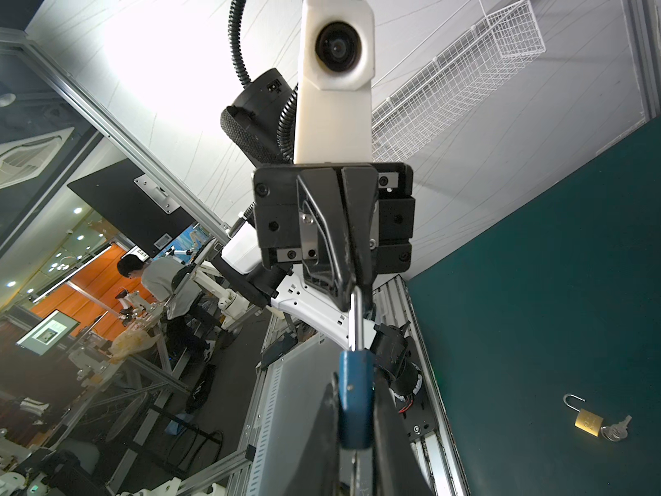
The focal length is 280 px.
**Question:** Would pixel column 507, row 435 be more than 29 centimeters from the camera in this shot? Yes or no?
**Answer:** Yes

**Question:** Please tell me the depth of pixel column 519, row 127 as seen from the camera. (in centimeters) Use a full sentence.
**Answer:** The depth of pixel column 519, row 127 is 62 centimeters.

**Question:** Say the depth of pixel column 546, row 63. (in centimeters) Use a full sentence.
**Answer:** Along the camera's viewing axis, pixel column 546, row 63 is 56 centimeters out.

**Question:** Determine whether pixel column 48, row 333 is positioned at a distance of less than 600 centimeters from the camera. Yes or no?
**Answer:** Yes

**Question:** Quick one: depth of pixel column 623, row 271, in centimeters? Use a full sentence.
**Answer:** Along the camera's viewing axis, pixel column 623, row 271 is 42 centimeters out.

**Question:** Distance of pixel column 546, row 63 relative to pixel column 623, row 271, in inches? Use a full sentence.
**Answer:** The distance of pixel column 623, row 271 from pixel column 546, row 63 is about 17 inches.

